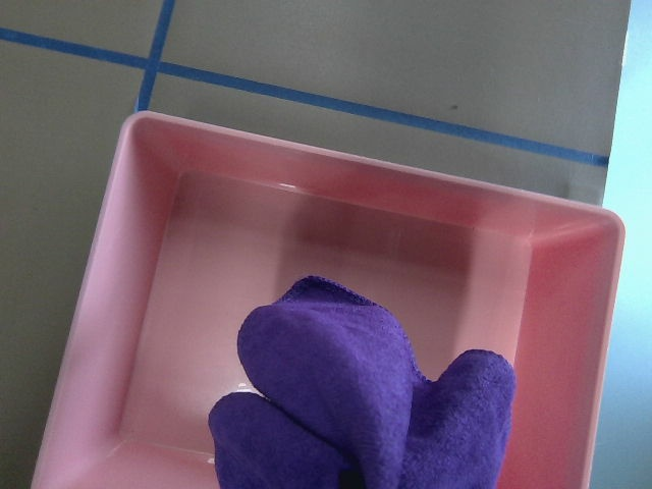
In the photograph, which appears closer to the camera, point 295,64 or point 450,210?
point 450,210

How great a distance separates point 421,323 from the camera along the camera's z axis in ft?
1.267

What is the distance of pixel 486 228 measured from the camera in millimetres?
393

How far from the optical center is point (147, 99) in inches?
15.58

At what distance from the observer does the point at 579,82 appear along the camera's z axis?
41.6 cm

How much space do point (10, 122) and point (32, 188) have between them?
0.194 feet

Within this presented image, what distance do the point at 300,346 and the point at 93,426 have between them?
0.797ft

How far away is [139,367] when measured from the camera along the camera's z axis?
0.374 meters

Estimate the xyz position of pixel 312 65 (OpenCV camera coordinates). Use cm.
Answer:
(-1.3, -15.2, 40.5)

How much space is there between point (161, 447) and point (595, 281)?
1.124ft

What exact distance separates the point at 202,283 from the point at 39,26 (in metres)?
0.259

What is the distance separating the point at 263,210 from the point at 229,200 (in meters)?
0.029

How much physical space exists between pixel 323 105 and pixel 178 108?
122mm

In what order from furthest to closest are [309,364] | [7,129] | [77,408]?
[7,129], [77,408], [309,364]

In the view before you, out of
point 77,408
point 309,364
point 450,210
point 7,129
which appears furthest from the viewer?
point 7,129

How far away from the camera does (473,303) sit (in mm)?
391

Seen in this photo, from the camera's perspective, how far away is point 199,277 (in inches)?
15.01

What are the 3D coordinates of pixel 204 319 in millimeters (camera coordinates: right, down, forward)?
(-99, 61, 379)

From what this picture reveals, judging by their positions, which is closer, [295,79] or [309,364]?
[309,364]

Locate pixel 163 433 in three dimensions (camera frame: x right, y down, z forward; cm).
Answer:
(-12.9, 15.0, 37.1)

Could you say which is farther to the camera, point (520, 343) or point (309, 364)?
point (520, 343)

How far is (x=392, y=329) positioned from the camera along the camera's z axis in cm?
17.0

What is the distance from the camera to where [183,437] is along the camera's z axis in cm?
37.1
